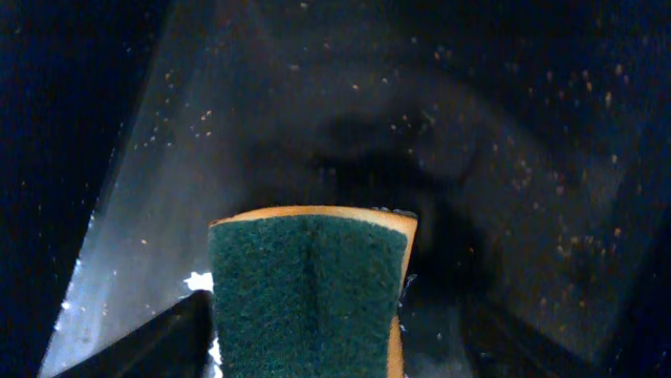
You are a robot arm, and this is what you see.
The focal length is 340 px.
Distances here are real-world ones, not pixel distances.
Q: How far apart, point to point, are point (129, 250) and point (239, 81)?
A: around 2.9 inches
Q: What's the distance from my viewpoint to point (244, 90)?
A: around 4.6 inches
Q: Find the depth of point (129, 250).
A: around 4.8 inches
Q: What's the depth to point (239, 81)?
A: around 4.6 inches
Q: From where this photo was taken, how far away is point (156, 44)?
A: around 4.7 inches
